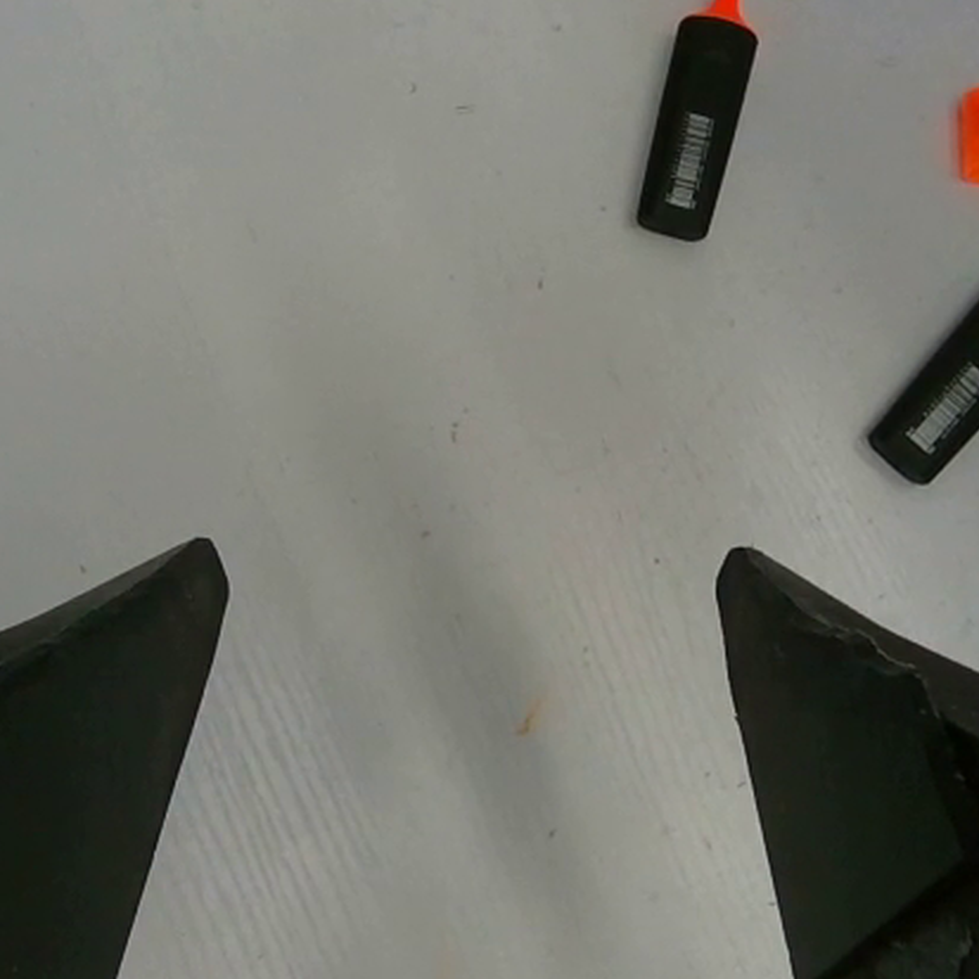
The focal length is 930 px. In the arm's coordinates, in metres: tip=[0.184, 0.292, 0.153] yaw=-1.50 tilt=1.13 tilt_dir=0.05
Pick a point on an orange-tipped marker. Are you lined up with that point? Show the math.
Orange-tipped marker: at (705, 84)
Going straight down, the gripper lands at: (458, 628)
Gap right in the picture ≈ 0.076 m
Gap up in the picture ≈ 0.176 m
Picture right, in the arm's axes = (cos(yaw), sin(yaw)) = (cos(-1.50), sin(-1.50)) = (0.071, -0.997)
Picture up, in the arm's axes = (-sin(yaw), cos(yaw)) = (0.997, 0.071)
Move = gap right × picture right + gap up × picture up = 0.076 × (0.071, -0.997) + 0.176 × (0.997, 0.071) = (0.181, -0.063) m
Goal = tip + move = (0.184, 0.292) + (0.181, -0.063) = (0.365, 0.229) m
Length of the move = √(0.181² + (-0.063)²) = 0.192 m
Lined up (within 0.02 m)? 0.192 ≥ 0.02, so no
